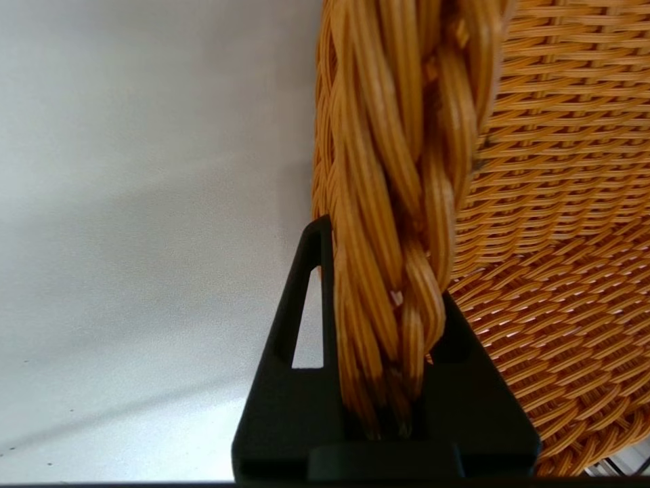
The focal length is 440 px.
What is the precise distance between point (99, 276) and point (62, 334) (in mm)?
27

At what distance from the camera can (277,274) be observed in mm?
178

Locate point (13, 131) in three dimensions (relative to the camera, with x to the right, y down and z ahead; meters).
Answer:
(-0.082, -0.030, 0.115)

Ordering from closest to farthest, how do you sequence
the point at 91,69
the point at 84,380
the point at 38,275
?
the point at 91,69 → the point at 38,275 → the point at 84,380

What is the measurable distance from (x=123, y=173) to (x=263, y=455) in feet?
0.33

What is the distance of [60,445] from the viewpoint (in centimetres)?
18.2

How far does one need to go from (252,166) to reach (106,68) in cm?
5.1

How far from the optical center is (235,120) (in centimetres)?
13.7

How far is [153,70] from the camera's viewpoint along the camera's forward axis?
120 mm

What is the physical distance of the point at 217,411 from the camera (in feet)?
0.69

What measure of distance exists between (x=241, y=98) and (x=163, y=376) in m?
0.12

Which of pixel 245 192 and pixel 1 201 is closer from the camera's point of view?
pixel 1 201

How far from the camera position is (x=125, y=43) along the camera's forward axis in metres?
0.11

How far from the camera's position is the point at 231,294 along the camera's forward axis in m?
0.17

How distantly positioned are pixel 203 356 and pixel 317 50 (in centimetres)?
13.0

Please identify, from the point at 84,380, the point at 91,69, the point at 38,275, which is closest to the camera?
the point at 91,69

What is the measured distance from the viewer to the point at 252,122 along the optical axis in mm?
139

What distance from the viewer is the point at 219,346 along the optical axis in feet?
0.61

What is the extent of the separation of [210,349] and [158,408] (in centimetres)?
3.9

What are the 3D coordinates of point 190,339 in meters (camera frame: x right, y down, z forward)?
(-0.055, 0.039, 0.178)

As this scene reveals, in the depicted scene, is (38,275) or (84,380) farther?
(84,380)

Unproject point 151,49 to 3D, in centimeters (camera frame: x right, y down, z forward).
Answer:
(-4.6, -5.2, 11.7)

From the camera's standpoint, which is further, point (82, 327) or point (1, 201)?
point (82, 327)
